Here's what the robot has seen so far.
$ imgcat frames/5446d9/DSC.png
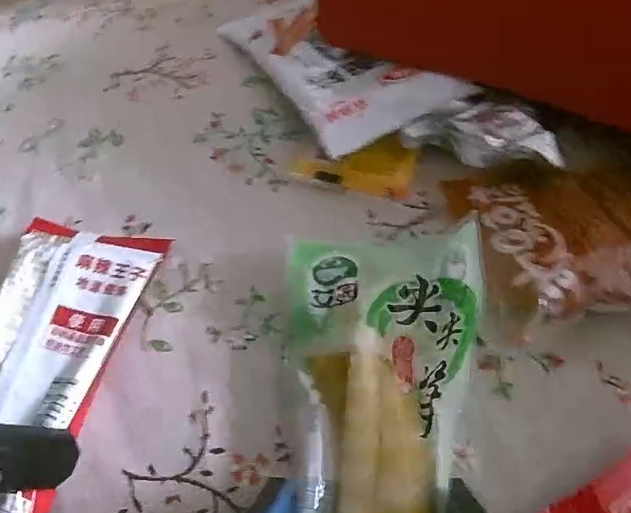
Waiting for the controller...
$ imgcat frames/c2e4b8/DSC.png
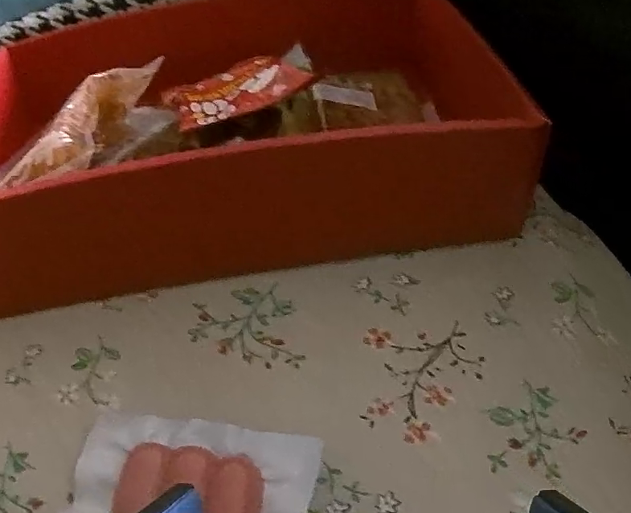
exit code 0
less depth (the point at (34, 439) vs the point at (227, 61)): The point at (34, 439).
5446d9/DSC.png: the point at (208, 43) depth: 12 in.
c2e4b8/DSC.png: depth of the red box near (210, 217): 10 in.
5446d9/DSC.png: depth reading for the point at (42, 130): 11 in.
